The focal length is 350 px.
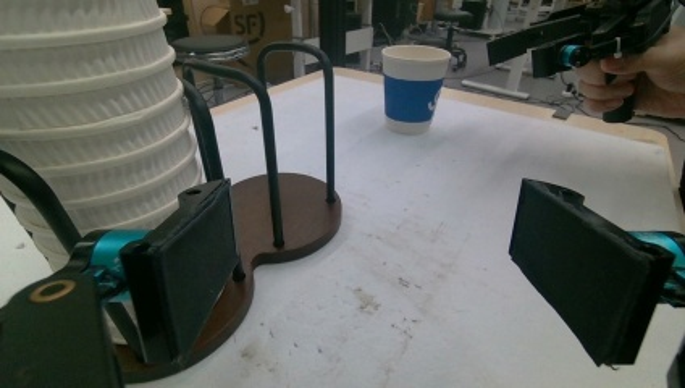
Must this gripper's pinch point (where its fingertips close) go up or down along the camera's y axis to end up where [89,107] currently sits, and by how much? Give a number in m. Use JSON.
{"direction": "up", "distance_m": 0.038}

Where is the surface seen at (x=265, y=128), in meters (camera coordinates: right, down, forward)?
(-0.043, -0.037, 0.196)

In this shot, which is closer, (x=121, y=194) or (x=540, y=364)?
(x=121, y=194)

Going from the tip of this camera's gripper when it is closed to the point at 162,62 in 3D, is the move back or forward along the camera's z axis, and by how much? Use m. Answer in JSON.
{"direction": "forward", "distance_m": 0.027}

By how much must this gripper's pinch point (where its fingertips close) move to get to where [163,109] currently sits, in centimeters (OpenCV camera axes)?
(-8.3, -4.2, 3.0)

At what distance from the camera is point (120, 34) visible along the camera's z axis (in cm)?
12.1

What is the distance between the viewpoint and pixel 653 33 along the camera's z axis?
260 mm

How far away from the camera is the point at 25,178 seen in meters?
0.12

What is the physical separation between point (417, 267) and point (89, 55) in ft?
0.71

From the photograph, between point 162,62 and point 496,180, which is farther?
point 496,180

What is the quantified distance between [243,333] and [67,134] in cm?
13.7

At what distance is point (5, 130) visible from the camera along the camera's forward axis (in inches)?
4.57

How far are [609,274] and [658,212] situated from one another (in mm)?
336

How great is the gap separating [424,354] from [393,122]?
0.30 m

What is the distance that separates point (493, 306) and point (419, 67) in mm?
265

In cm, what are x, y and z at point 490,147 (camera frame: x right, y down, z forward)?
(17.3, -5.4, 41.1)

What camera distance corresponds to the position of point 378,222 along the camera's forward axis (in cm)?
29.2

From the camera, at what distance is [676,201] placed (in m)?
0.33

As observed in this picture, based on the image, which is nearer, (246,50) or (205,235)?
(205,235)

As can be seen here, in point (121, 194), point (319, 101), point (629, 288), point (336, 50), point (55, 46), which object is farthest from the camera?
point (336, 50)

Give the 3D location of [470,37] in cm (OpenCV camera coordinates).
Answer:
(148.6, -181.0, 405.0)

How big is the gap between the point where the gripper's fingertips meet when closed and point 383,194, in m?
0.21

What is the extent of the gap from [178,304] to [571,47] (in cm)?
31.7

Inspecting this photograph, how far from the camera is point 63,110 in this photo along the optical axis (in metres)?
0.12

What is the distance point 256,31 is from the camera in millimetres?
2380

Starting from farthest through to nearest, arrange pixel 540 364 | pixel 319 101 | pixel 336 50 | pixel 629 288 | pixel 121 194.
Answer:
1. pixel 336 50
2. pixel 319 101
3. pixel 540 364
4. pixel 121 194
5. pixel 629 288

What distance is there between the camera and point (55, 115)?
0.12m
